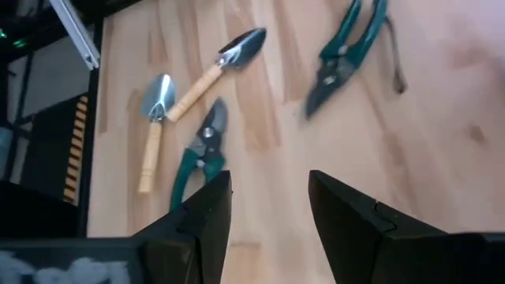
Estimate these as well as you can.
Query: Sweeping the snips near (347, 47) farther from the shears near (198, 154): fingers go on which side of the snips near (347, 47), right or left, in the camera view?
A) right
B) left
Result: B
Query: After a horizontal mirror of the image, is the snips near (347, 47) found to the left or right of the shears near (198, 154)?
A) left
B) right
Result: A
